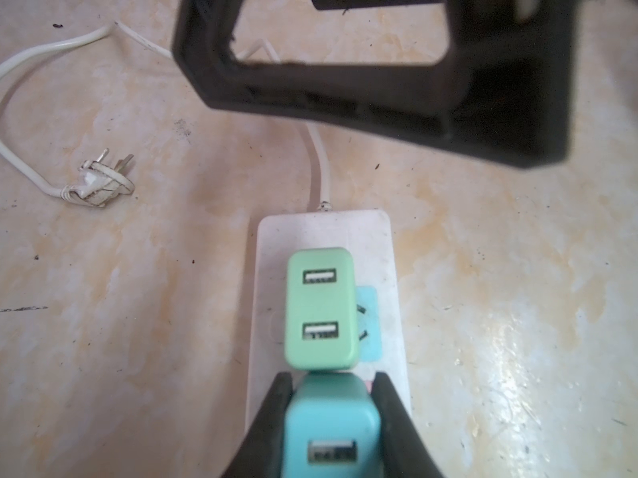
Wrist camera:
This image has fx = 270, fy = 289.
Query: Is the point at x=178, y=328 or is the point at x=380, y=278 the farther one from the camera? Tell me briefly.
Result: The more distant is the point at x=178, y=328.
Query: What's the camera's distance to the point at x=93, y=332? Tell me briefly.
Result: The depth is 18.3 cm.
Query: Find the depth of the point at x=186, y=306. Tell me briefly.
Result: About 18.1 cm from the camera.
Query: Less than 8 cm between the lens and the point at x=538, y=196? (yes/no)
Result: no
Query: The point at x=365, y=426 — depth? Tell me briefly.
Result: Close to 7.1 cm.
